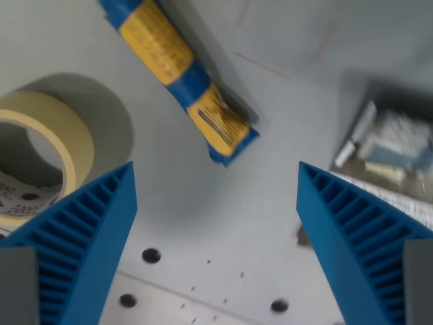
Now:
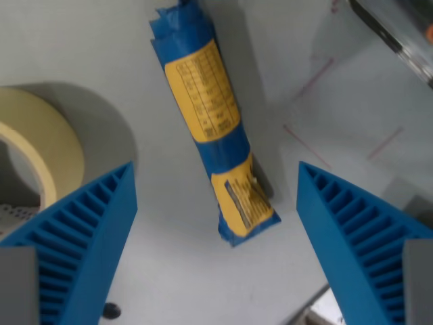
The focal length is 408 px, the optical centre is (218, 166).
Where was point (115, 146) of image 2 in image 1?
[109, 114]
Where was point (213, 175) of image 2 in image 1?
[187, 108]
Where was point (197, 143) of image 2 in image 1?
[166, 86]
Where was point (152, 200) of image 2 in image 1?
[153, 150]
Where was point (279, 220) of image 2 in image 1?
[257, 134]
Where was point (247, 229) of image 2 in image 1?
[231, 147]
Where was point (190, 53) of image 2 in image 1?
[131, 11]
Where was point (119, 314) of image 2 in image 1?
[159, 258]
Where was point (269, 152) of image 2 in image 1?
[232, 79]
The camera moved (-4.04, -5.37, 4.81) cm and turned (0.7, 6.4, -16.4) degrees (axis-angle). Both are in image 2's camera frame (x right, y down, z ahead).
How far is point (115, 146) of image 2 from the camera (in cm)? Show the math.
In image 1: (109, 114)
Lens distortion: small
With the camera's turn undone = (109, 114) rotated by (-0.7, -6.4, 16.4) degrees = (79, 81)
Disparity in y = 81 − 146 = -65 px
Pixels from centre = 81 − 166 = -85 px
Depth = (focal length × move down − pixels from centre × move ahead) ÷ disparity = (408 × (-5.37) − (-85) × 4.81) ÷ (-65) = (-2190.96 − (-408.85)) ÷ (-65) = -1782.11 ÷ (-65) = 27.4 cm
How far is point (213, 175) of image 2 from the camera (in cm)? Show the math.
In image 1: (187, 108)
Lens distortion: small
With the camera's turn undone = (187, 108) rotated by (-0.7, -6.4, 16.4) degrees = (159, 99)
Disparity in y = 99 − 175 = -76 px
Pixels from centre = 99 − 166 = -67 px
Depth = (focal length × move down − pixels from centre × move ahead) ÷ disparity = (408 × (-5.37) − (-67) × 4.81) ÷ (-76) = (-2190.96 − (-322.27)) ÷ (-76) = -1868.69 ÷ (-76) = 24.6 cm
